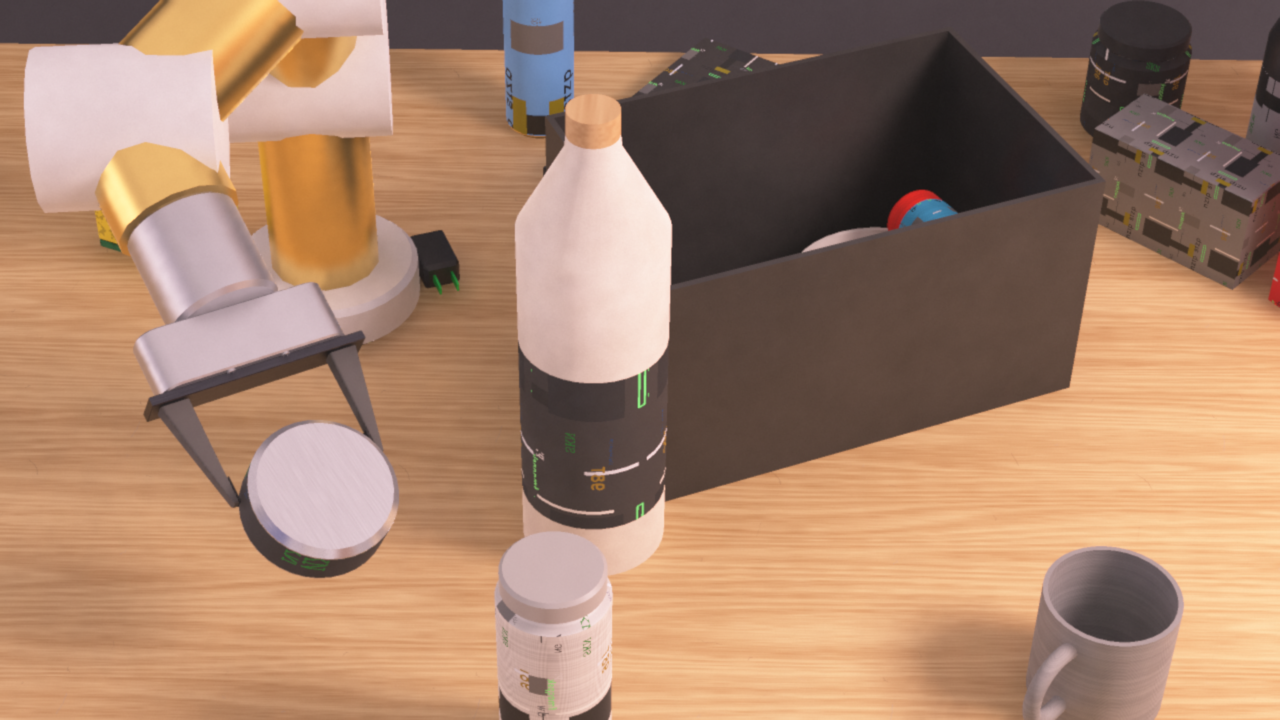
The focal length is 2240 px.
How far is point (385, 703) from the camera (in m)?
1.289
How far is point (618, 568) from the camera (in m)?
1.370
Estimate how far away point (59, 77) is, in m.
1.280
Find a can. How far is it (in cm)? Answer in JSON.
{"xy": [318, 499], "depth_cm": 122.8}
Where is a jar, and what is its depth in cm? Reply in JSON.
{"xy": [554, 630], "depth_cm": 115.5}
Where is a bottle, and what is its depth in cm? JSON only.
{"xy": [594, 343], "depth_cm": 125.3}
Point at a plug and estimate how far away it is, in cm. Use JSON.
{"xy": [436, 260], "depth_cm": 158.1}
